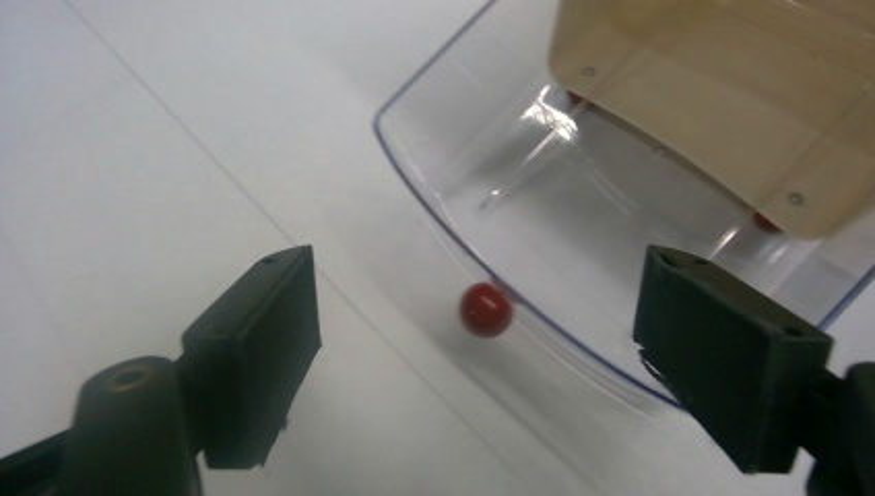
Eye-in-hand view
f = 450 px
[request] Verify: width of the red ball at [483, 306] > 3 cm? Write 1 for yes and 0 for no.
[reply] 0
[request] What depth does the camera see the red ball at [483, 306] at? In centimeters, please.
[reply] ~13.5 cm
